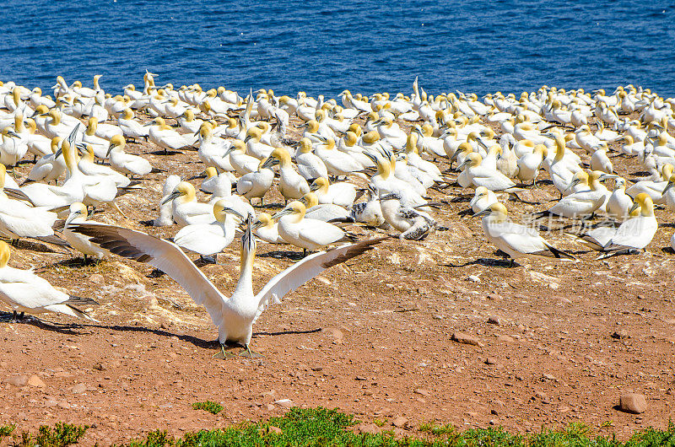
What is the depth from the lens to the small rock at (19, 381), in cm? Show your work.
Edge pixels: (7, 381), (27, 381)
Actual size parallel to the image plane ~ 13.5 cm
Size in pixels = 27 - 7 = 20 px
Focal length ~ 1480 px
Distance = focal length * actual size / size in pixels = 1480 * 13.5 / 20 = 999.0 cm
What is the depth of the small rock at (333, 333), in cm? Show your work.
Edge pixels: (321, 328), (343, 339)
Actual size parallel to the image plane ~ 21.7 cm
Size in pixels = sqrt((343 - 321)**2 + (339 - 328)**2) = 25 px
Distance = focal length * actual size / size in pixels = 1480 * 21.7 / 25 = 1284.6 cm
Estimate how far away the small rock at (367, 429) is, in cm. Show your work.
Edge pixels: (357, 428), (380, 428)
Actual size parallel to the image plane ~ 15.0 cm
Size in pixels = 380 - 357 = 23 px
Distance = focal length * actual size / size in pixels = 1480 * 15.0 / 23 = 965.2 cm
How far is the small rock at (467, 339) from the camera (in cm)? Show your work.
Edge pixels: (451, 337), (480, 344)
Actual size parallel to the image plane ~ 27.1 cm
Size in pixels = sqrt((480 - 451)**2 + (344 - 337)**2) = 30 px
Distance = focal length * actual size / size in pixels = 1480 * 27.1 / 30 = 1336.9 cm
